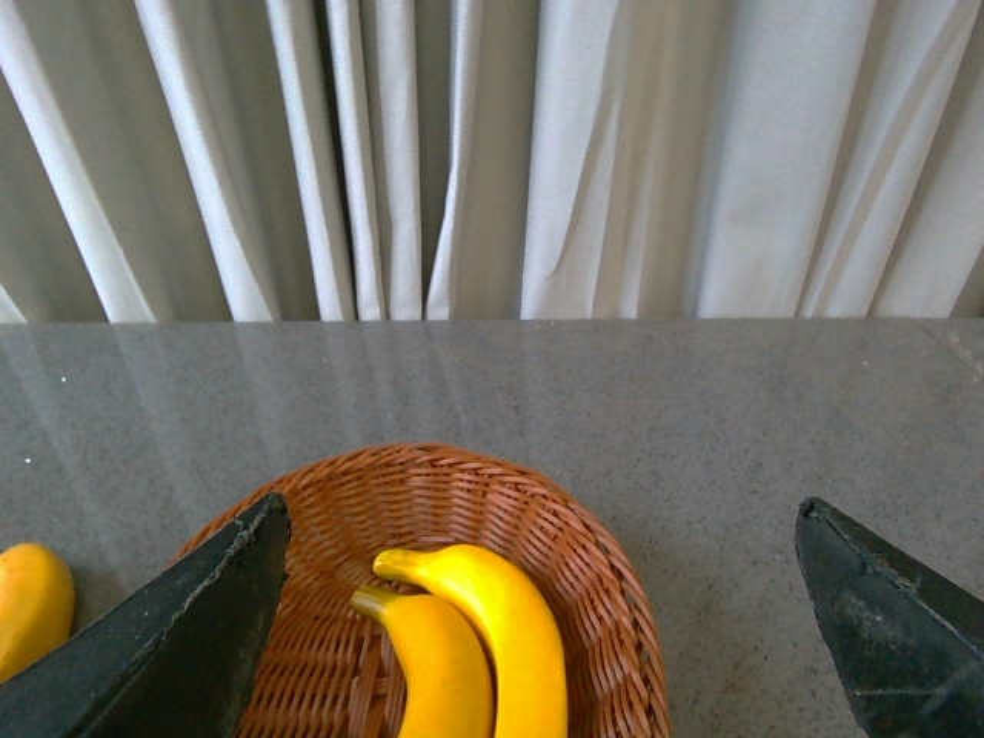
> Hit the wicker basket at pixel (329, 680) sideways toward the nearest side edge of the frame. Which way is that, right or left?
left
> After mirroring the image left-to-right, is the wicker basket at pixel (329, 680) on the right or left side?
right
